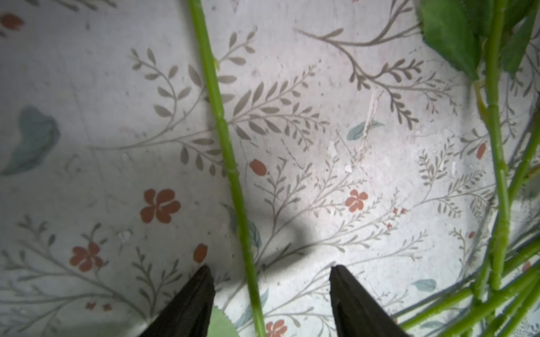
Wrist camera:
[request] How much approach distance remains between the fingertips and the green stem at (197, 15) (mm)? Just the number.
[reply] 30
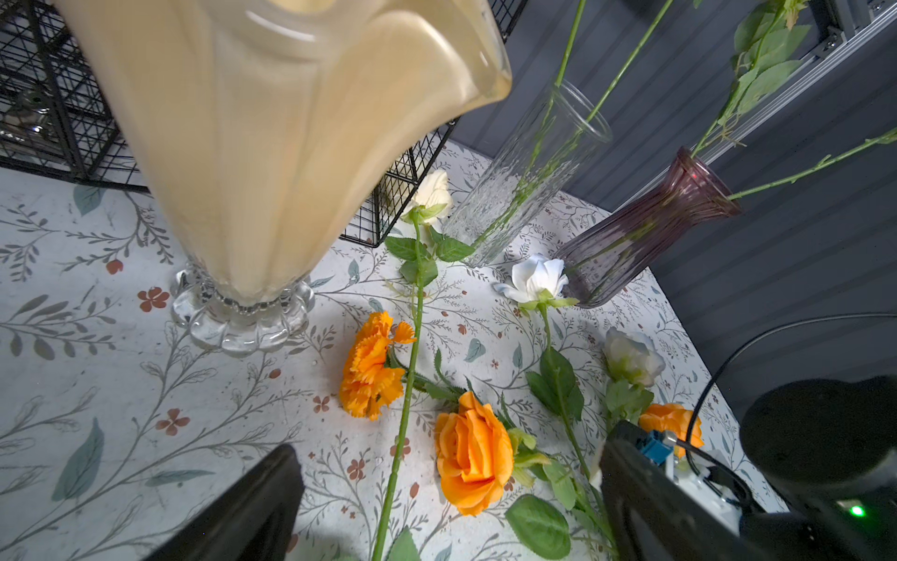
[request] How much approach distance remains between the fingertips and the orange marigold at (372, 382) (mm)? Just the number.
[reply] 109
